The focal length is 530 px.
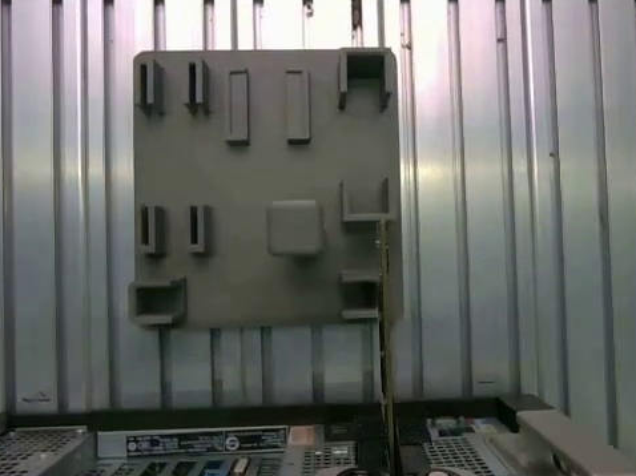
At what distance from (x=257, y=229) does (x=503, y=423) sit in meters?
0.235

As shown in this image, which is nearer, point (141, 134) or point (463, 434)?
point (463, 434)

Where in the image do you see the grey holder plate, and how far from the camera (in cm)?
[265, 154], 41.5 cm

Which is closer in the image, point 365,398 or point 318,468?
point 318,468

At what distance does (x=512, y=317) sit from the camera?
0.413m

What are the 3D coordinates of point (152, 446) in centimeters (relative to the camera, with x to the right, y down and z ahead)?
(-12.2, 15.5, 39.8)

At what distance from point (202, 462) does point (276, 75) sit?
0.958ft

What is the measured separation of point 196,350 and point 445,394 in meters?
0.199

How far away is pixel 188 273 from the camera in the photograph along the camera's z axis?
415 millimetres

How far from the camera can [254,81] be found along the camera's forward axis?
1.367 feet

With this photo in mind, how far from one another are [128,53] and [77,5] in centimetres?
5.5

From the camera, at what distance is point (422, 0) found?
1.394 ft

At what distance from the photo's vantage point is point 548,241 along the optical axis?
0.415 m

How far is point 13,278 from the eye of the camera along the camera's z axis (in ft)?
1.398

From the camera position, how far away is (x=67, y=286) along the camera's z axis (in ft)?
1.393

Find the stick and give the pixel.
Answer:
[385,313]

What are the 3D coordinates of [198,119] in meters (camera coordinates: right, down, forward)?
(-0.092, -0.093, 0.417)

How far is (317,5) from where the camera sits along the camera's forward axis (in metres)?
0.427
